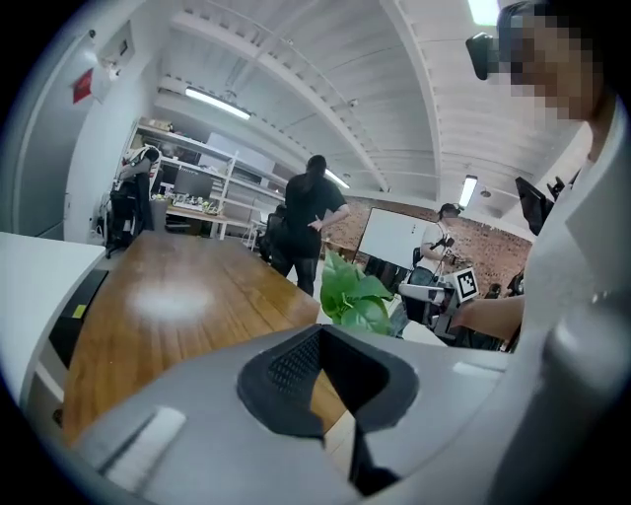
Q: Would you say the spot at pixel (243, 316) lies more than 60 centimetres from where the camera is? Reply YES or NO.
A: NO
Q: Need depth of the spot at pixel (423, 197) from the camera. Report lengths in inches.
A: approximately 139 inches
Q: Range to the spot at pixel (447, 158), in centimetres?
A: approximately 189 centimetres
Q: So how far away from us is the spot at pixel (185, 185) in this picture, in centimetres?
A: approximately 174 centimetres
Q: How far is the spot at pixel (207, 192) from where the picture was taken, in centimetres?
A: approximately 204 centimetres
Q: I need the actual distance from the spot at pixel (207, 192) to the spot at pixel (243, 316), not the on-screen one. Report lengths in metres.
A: approximately 2.65 metres
